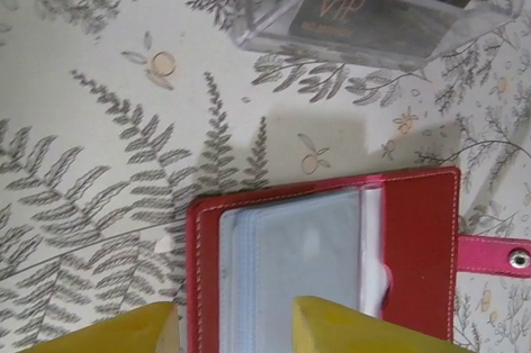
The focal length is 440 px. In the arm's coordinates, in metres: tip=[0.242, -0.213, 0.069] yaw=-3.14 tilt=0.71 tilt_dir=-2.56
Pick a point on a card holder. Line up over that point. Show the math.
Card holder: pixel (415, 238)
Where the gripper would land: (134, 258)
Offset right in the image ≈ 0.139 m
Offset up in the image ≈ -0.015 m (as if seen from straight overhead; perspective puts the point's pixel above the landing spot)
Image right, in the arm's axes = (cos(yaw), sin(yaw)) = (cos(-3.14), sin(-3.14)) = (-1.000, -0.002)
Image up, in the arm's axes = (-sin(yaw), cos(yaw)) = (0.002, -1.000)
Move = offset right * image right + offset up * image up = 0.139 * (-1.000, -0.002) + (-0.015) * (0.002, -1.000) = (-0.139, 0.015) m
New position = tip + move = (0.242, -0.213) + (-0.139, 0.015) = (0.103, -0.198) m
Length of the move = sqrt((-0.139)^2 + 0.015^2) = 0.140 m
Lined up already (within 0.02 m)? 0.140 >= 0.02, so no
